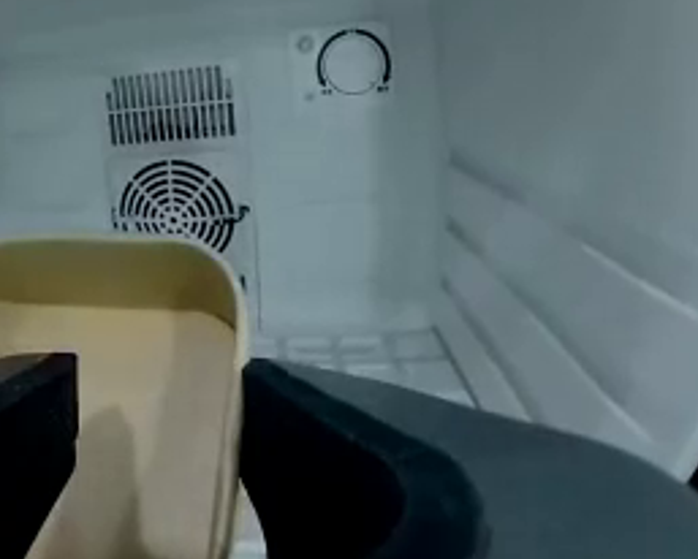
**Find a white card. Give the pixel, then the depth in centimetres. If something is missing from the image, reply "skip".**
skip

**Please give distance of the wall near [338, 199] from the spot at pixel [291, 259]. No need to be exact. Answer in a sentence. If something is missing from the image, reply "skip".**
A string stretched from the wall near [338, 199] to the spot at pixel [291, 259] would measure 5 cm.

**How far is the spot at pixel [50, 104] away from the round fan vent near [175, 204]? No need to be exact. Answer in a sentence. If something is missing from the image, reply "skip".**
The distance of the spot at pixel [50, 104] from the round fan vent near [175, 204] is about 12 cm.

